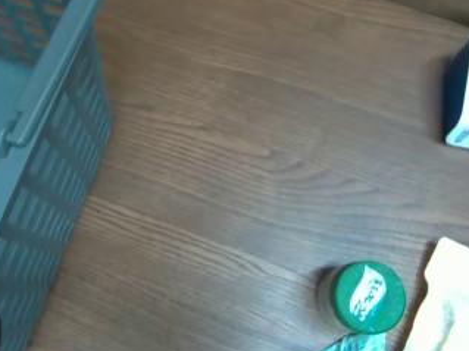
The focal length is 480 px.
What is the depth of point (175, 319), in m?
0.500
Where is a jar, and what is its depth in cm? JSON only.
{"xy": [360, 291], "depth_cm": 43.5}
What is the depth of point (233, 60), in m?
0.595
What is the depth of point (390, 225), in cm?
54.1
